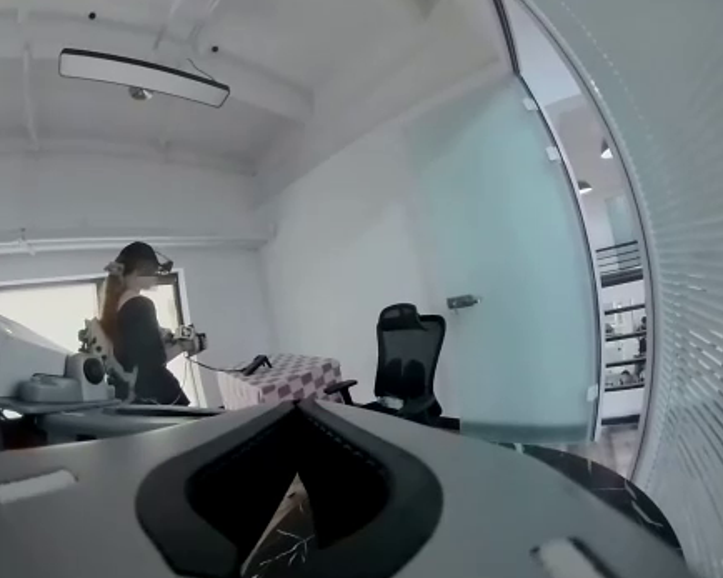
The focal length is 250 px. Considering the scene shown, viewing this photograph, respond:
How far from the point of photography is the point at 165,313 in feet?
7.756

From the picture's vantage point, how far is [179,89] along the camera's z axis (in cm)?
116.3

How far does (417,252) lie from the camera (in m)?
1.888

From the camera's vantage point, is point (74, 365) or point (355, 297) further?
point (355, 297)

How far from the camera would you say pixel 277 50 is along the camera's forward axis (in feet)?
5.465

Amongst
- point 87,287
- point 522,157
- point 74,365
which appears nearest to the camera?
point 74,365

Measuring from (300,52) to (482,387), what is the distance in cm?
319.4

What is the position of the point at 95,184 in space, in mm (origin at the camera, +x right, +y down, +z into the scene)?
(-2569, -1061, 1487)

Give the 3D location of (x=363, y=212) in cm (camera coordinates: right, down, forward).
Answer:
(3.5, -65.6, 212.1)

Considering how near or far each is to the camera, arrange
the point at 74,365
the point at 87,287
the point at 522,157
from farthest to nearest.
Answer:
the point at 87,287 > the point at 522,157 > the point at 74,365

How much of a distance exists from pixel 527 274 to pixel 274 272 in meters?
2.552

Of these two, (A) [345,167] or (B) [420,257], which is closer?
(B) [420,257]

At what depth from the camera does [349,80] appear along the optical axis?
6.732ft

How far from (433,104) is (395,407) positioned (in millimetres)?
2172

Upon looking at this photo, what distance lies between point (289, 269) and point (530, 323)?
7.595 feet

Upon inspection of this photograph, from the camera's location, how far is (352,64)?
200.3 cm

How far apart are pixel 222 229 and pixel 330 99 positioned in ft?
6.174

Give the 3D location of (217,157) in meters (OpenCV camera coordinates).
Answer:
(-1.780, -1.716, 2.615)

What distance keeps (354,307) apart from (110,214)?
2.578 meters

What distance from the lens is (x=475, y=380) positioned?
171.5cm

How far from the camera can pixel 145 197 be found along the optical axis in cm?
189.9

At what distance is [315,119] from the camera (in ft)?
7.656

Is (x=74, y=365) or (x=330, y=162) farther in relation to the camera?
(x=330, y=162)
